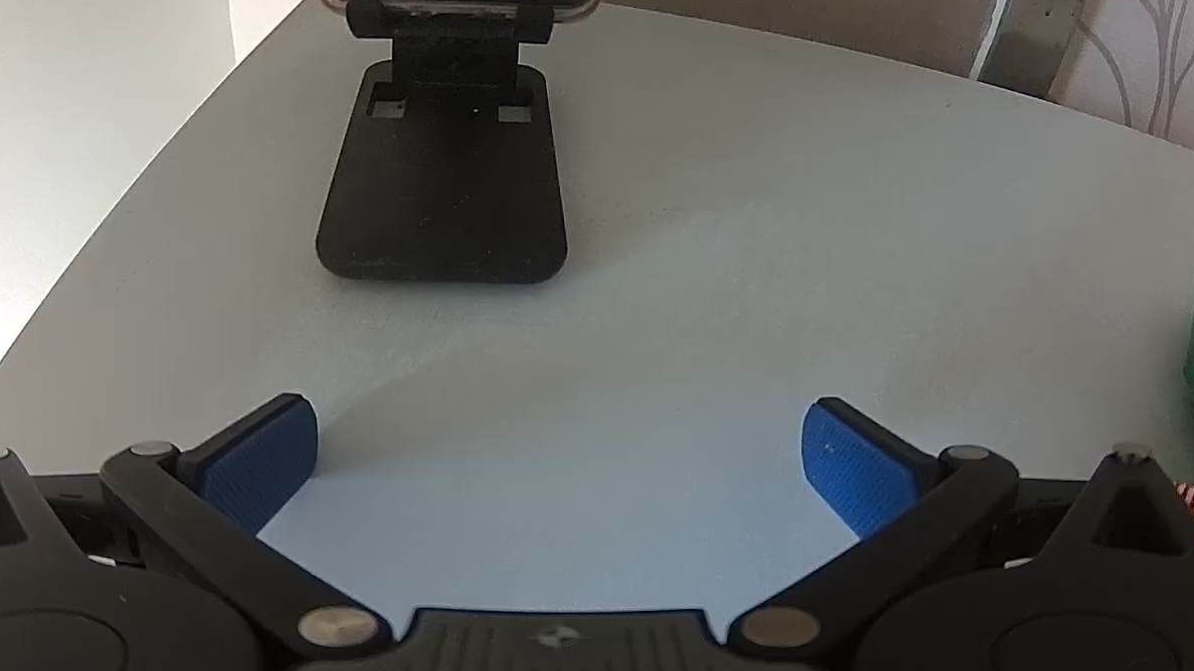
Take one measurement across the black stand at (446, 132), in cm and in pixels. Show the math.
Real span ≈ 7.1 cm
Opposite edges: (440, 282), (451, 16)
Span in pixels = √((451 - 440)² + (282 - 16)²) = 266 px
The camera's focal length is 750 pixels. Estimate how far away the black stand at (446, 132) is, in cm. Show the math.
Depth = focal length · real span / span in pixels = 750 · 7.1 / 266 = 20.0 cm
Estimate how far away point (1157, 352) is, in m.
0.200
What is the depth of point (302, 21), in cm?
31.1
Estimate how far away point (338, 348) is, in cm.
17.5
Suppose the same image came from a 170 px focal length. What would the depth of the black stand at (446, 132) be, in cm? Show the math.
Depth = focal length · real span / span in pixels = 170 · 7.1 / 266 = 4.5 cm
